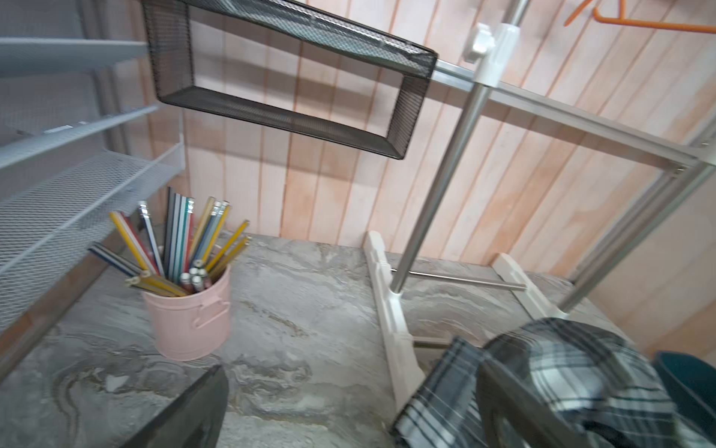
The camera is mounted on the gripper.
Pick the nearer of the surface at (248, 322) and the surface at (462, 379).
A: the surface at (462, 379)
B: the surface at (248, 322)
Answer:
A
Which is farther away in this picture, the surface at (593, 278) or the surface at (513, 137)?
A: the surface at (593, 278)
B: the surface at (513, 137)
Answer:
B
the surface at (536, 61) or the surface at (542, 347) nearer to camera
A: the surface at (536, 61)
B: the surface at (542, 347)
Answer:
B
